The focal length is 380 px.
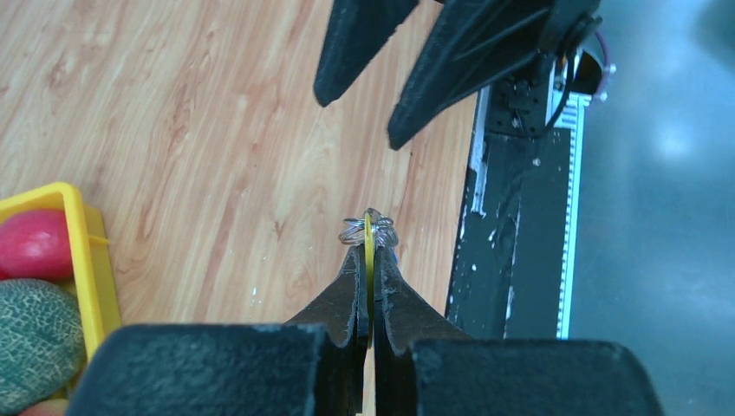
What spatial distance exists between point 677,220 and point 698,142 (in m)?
0.11

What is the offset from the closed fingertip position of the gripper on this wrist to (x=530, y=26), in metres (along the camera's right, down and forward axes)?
(0.066, -0.094, 0.005)

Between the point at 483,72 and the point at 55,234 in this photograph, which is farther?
the point at 55,234

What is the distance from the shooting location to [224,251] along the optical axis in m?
0.43

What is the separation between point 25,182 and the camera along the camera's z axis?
45.7 centimetres

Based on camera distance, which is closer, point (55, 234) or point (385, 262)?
point (385, 262)

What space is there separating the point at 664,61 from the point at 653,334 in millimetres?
345

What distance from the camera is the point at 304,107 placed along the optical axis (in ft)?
1.56

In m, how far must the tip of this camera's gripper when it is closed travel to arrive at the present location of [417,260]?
0.28

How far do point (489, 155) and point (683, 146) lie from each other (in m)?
0.24

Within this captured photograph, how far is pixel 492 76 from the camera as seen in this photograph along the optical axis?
0.534ft

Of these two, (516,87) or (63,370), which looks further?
(516,87)

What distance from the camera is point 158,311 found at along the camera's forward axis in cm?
41.5

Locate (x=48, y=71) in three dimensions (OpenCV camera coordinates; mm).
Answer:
(-439, -189, 498)

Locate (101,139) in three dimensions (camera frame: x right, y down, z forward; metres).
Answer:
(-0.346, -0.091, 0.470)

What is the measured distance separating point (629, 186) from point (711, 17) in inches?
11.02

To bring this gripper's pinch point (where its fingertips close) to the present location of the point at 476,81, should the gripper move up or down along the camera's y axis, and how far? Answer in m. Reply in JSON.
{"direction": "up", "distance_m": 0.074}

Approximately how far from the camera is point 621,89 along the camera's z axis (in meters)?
0.47

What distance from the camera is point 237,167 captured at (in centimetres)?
45.7

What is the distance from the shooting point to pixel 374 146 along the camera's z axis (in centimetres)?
46.2

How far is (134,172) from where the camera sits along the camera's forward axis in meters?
0.46

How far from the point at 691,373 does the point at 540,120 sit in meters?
0.31

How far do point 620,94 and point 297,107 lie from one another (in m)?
0.41

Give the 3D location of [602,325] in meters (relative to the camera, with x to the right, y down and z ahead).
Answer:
(0.246, 0.122, 0.399)

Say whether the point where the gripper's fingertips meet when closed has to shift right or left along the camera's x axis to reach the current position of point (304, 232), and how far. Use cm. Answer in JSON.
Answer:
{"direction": "left", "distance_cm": 7.9}

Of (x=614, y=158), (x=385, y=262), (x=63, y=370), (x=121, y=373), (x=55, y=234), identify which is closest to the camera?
(x=121, y=373)

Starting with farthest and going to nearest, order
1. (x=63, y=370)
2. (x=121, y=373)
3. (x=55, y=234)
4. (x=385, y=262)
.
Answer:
1. (x=55, y=234)
2. (x=63, y=370)
3. (x=385, y=262)
4. (x=121, y=373)
